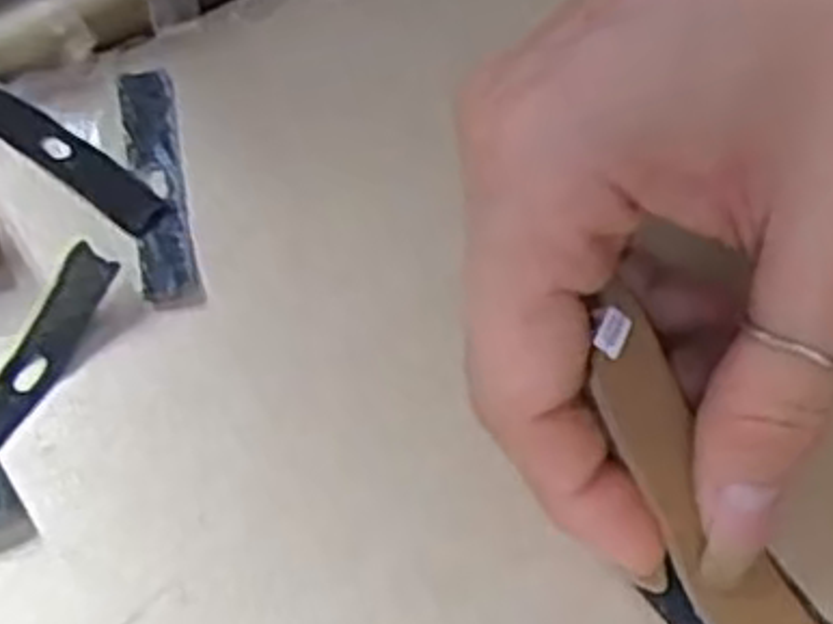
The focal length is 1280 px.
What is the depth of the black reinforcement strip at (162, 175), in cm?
25.9
